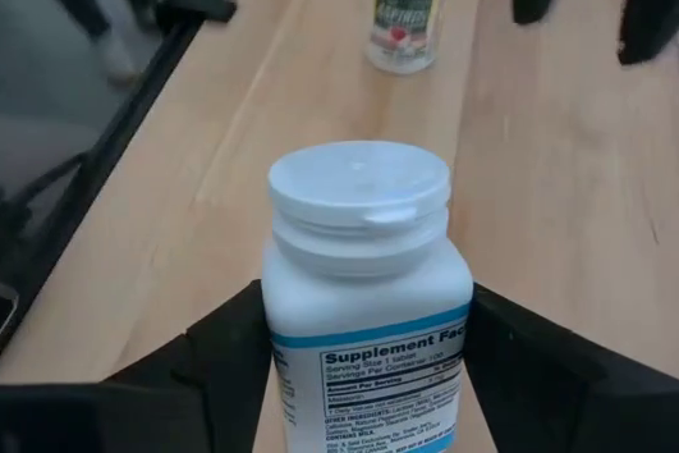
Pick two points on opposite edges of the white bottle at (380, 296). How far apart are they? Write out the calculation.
Real size ≈ 4.2 cm
Opposite edges: (264, 296), (471, 296)
Size in the image = 471 − 264 = 207 px
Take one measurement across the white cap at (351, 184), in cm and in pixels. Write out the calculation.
Real size ≈ 3.4 cm
Opposite edges: (270, 184), (449, 184)
Size in the image = 449 − 270 = 179 px
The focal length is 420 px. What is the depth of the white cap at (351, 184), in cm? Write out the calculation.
Depth = focal length × real size / size in the image = 420 × 3.4 / 179 = 8.0 cm
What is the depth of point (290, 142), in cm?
25.1
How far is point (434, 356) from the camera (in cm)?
8.4
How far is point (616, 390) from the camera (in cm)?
5.5
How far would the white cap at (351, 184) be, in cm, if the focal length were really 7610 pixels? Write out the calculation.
Depth = focal length × real size / size in the image = 7610 × 3.4 / 179 = 144.5 cm
